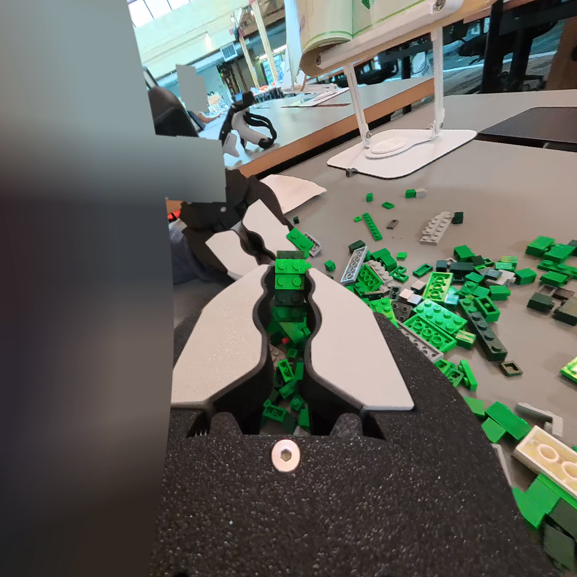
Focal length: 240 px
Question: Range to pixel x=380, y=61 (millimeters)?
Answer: 2319 mm.

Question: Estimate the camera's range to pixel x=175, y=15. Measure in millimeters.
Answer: 4373 mm.

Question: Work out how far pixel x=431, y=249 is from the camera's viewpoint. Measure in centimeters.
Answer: 23.7 cm.

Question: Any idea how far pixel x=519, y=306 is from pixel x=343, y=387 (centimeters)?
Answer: 17.9 cm.

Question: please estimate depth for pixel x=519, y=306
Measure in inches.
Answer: 6.7 in.

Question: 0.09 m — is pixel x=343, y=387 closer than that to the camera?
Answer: Yep.

